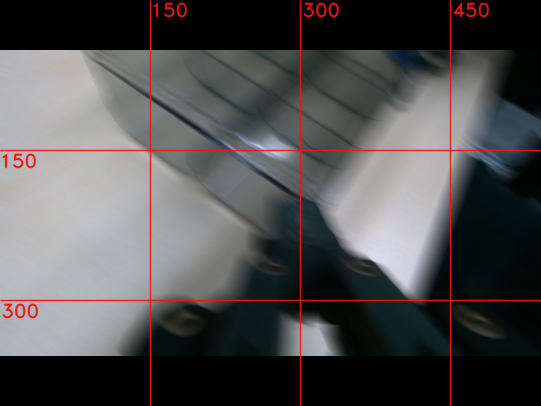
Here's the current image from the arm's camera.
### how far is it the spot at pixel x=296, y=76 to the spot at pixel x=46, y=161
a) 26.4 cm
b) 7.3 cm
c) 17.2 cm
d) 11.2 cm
c)

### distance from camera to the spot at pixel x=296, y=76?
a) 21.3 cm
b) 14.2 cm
a)

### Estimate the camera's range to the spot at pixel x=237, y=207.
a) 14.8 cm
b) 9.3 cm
a)

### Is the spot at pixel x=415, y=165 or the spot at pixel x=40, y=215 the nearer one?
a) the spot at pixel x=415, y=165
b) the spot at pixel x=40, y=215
b)

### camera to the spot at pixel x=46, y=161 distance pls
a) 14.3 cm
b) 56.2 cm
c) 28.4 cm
a)

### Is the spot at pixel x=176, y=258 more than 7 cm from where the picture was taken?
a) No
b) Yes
b)

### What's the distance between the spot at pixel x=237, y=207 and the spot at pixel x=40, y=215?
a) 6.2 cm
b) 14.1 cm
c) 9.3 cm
c)

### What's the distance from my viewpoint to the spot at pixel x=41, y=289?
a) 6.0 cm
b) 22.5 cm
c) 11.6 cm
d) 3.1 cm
c)

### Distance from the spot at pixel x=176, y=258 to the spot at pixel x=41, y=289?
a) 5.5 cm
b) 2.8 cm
a)

